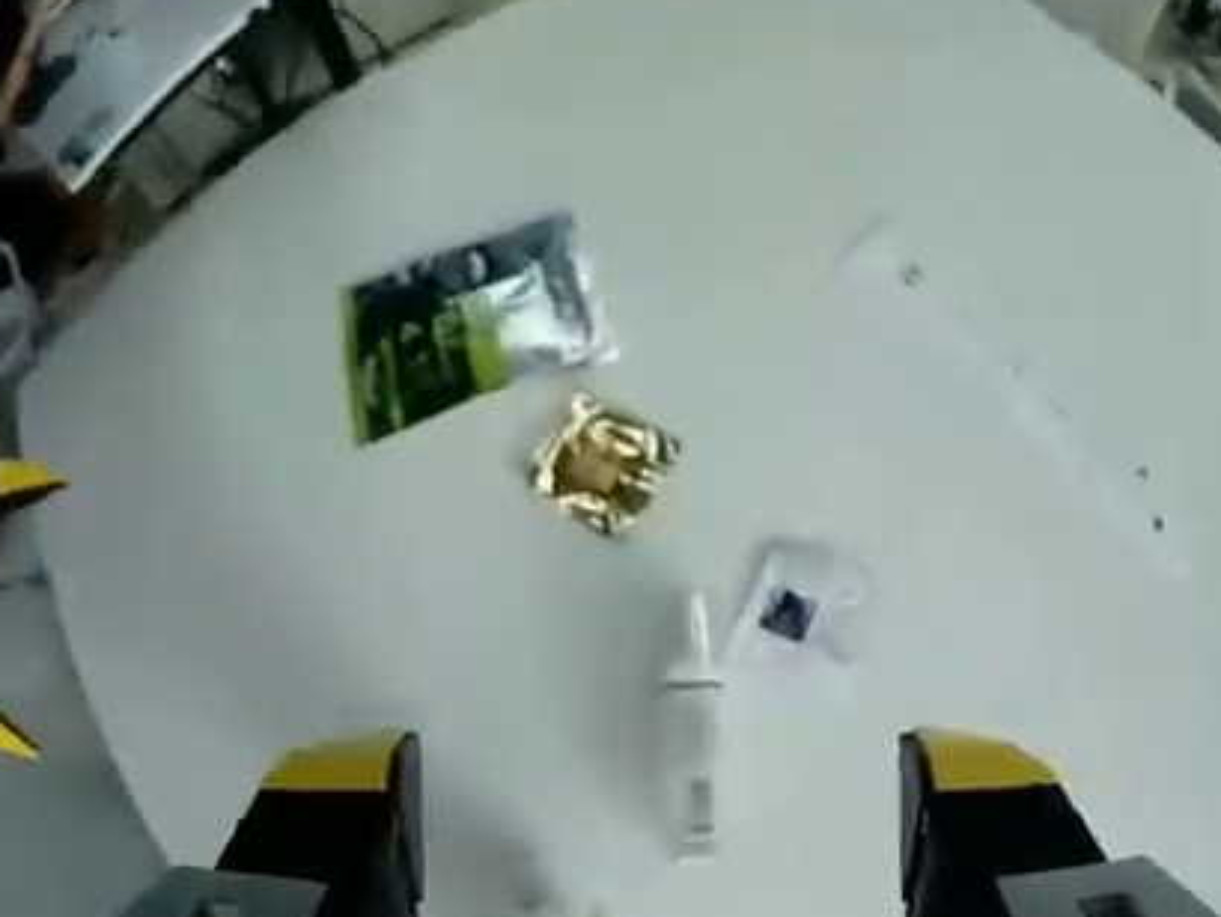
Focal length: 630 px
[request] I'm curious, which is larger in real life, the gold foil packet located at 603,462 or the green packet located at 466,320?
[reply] the green packet
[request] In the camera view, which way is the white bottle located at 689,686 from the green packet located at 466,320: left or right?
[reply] right
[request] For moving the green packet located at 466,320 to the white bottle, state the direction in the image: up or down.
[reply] down
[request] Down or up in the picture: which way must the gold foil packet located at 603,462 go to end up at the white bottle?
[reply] down
